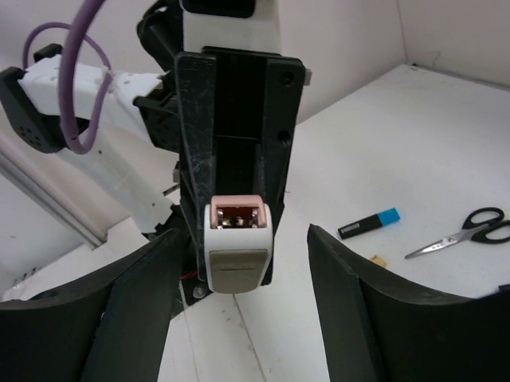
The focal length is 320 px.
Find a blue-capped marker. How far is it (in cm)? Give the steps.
Location: (385, 218)
Edges: (340, 234), (397, 213)
Size in pixels = sqrt((397 - 340)^2 + (234 - 213)^2) = 61 px
Actual size: about 10.3 cm
Depth = focal length * actual size / size in pixels = 320 * 10.3 / 61 = 54.0 cm
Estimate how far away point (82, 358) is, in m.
0.06
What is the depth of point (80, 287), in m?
0.08
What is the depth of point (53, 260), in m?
0.88
